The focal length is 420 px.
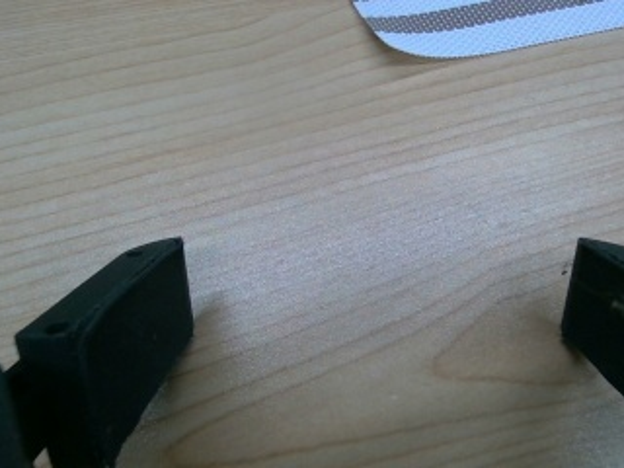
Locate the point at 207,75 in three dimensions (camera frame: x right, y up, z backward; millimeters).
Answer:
(-34, 51, -138)

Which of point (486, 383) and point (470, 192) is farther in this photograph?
point (470, 192)

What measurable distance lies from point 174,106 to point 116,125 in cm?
1.8

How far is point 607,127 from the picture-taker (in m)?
0.124

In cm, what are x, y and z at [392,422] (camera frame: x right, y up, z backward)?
(1.7, -4.0, -9.0)

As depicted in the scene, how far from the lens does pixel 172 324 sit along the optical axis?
3.19 inches

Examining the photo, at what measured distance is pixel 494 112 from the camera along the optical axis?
0.419ft

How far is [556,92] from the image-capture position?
0.429 ft

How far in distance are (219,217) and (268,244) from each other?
16 mm

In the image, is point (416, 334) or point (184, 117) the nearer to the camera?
point (416, 334)

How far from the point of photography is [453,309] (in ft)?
0.330

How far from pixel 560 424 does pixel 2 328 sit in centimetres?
12.8

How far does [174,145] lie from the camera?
0.412ft

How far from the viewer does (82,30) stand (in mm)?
150

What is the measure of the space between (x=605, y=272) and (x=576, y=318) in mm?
16

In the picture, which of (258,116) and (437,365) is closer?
(437,365)

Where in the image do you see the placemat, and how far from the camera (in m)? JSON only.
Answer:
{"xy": [529, 22], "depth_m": 0.144}

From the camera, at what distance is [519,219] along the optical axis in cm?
11.1
